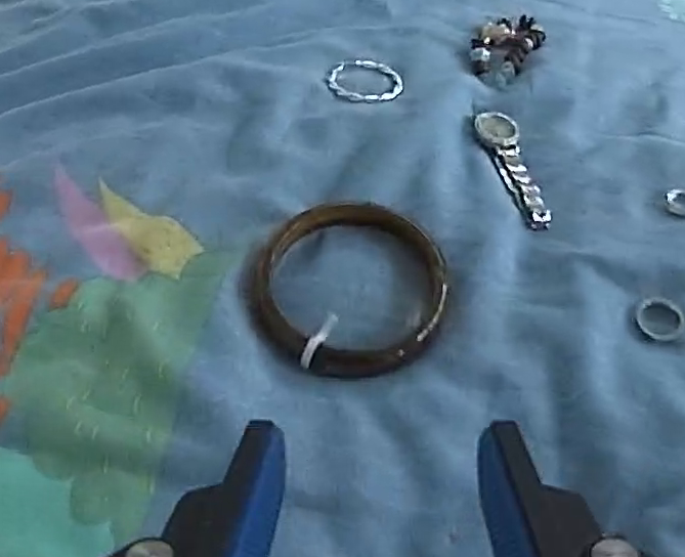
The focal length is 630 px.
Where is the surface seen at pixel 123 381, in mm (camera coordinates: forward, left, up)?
(210, 77, -36)

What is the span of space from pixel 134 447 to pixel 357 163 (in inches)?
6.23

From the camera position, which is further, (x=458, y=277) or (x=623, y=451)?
(x=458, y=277)

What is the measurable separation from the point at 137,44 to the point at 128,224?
14.5 cm

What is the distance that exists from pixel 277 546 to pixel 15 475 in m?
0.093

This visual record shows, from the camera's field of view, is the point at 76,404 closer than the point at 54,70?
Yes

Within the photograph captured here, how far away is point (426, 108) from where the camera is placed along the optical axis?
313 millimetres

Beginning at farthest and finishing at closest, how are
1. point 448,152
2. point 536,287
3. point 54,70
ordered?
point 54,70, point 448,152, point 536,287

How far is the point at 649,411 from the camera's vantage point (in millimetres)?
206

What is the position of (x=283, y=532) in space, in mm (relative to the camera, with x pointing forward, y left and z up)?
(181, 19, -78)

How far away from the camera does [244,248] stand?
249mm

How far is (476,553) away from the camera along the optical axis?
0.179 metres

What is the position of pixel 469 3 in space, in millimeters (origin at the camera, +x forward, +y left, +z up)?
(397, -85, 189)

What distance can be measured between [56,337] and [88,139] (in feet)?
0.372

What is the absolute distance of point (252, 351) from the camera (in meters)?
0.220

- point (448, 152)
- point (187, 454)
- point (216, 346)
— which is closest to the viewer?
point (187, 454)

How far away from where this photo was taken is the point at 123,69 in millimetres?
327

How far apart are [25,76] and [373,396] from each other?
276 millimetres

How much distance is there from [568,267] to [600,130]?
0.105 meters

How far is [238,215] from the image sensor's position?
259mm

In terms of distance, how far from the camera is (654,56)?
37.6 cm

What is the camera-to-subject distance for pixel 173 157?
0.922ft

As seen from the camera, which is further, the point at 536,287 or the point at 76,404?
the point at 536,287
